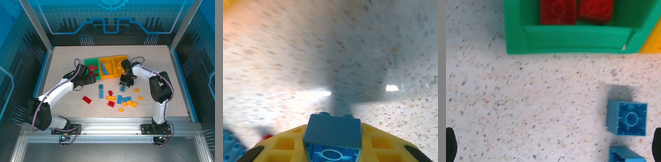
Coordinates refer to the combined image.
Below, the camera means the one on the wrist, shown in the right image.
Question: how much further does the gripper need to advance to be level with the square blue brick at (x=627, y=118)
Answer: 0.089m

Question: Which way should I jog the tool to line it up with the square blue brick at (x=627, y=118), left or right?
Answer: right

